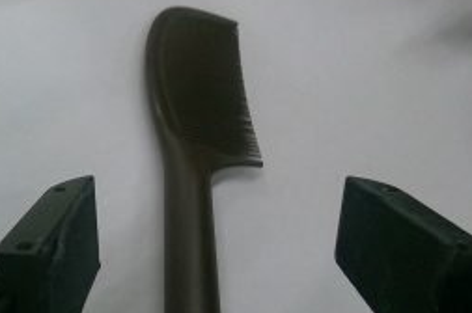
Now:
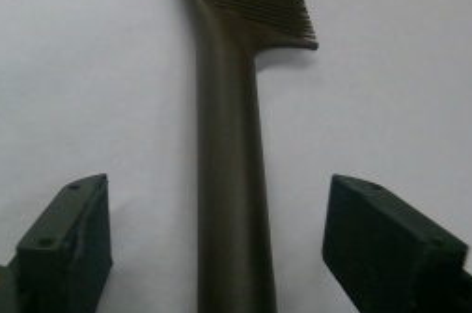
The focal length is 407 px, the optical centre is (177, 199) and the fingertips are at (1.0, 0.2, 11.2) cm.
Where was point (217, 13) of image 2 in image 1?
[180, 141]
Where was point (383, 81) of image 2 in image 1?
[317, 189]
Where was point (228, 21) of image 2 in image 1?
[189, 148]
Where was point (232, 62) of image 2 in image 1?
[192, 183]
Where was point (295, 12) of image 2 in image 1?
[244, 134]
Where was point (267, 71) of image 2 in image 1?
[221, 185]
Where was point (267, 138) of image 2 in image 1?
[221, 244]
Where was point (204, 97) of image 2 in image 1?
[168, 215]
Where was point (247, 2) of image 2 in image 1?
[204, 130]
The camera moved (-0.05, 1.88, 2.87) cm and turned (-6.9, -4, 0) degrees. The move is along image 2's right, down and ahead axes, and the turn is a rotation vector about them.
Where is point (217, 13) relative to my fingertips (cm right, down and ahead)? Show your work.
Same point in image 1: (180, 141)
Lens distortion: small
With the camera's turn undone = (180, 141) rotated by (6.9, 4, 0) degrees = (209, 90)
Parallax in y = 90 - 13 = 77 px
Pixels from centre = 90 - 199 = -109 px
Depth = (focal length × move down - pixels from centre × move ahead) / parallax = (407 × 1.88 - (-109) × 2.87) / 77 = (765.16 - (-312.83)) / 77 = 1077.99 / 77 = 14.0 cm
Right of the camera = (x - centre x) × depth / focal length = (217 - 177) × 14.0 / 407 = 1.4 cm
Down from the camera = (y - centre y) × depth / focal length = (13 - 199) × 14.0 / 407 = -6.4 cm
From the fingertips = (right, down, depth) - fingertips = (1.4, -6.4, 14.0) - (1.0, 0.2, 11.2) = (0.4, -6.6, 2.8) cm
Between the fingers? no
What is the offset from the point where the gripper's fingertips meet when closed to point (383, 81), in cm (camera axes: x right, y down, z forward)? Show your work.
Same point in image 1: (317, 189)
Lens distortion: small
With the camera's turn undone = (317, 189) rotated by (6.9, 4, 0) degrees = (351, 139)
Parallax in y = 139 - 81 = 58 px
Pixels from centre = 139 - 199 = -60 px
Depth = (focal length × move down - pixels from centre × move ahead) / parallax = (407 × 1.88 - (-60) × 2.87) / 58 = (765.16 - (-172.2)) / 58 = 937.36 / 58 = 16.2 cm
Right of the camera = (x - centre x) × depth / focal length = (383 - 177) × 16.2 / 407 = 8.2 cm
Down from the camera = (y - centre y) × depth / focal length = (81 - 199) × 16.2 / 407 = -4.7 cm
From the fingertips = (right, down, depth) - fingertips = (8.2, -4.7, 16.2) - (1.0, 0.2, 11.2) = (7.2, -4.9, 5.0) cm
Between the fingers? no
